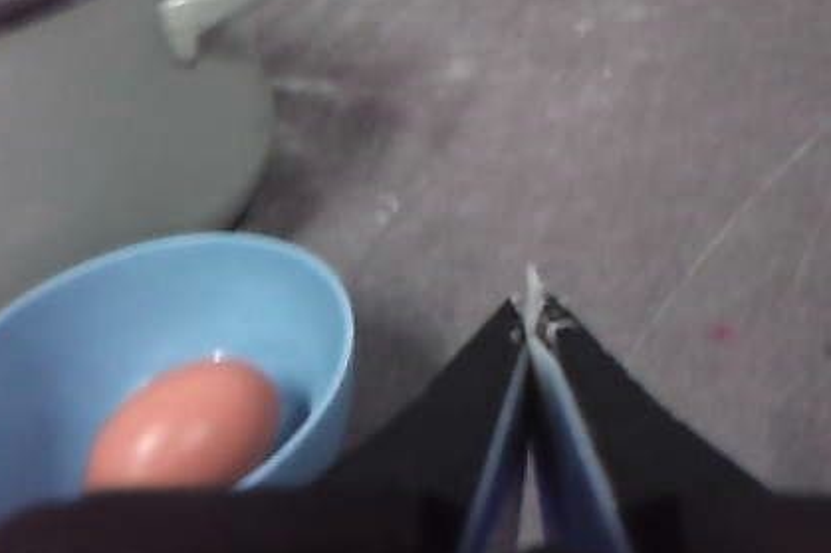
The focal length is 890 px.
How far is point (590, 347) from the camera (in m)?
0.111
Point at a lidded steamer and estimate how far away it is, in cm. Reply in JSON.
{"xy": [72, 119], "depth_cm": 29.1}
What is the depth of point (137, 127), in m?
0.311
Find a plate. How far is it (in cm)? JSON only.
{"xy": [143, 357], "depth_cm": 30.3}
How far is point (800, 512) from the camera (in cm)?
5.7
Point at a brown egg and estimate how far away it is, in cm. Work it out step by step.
Location: (187, 423)
Edges: (104, 426), (278, 421)
Span in the image = √((278 − 104)² + (426 − 421)²) = 174 px
Actual span ≈ 5.0 cm
Depth = focal length × actual span / span in the image = 890 × 5.0 / 174 = 25.6 cm
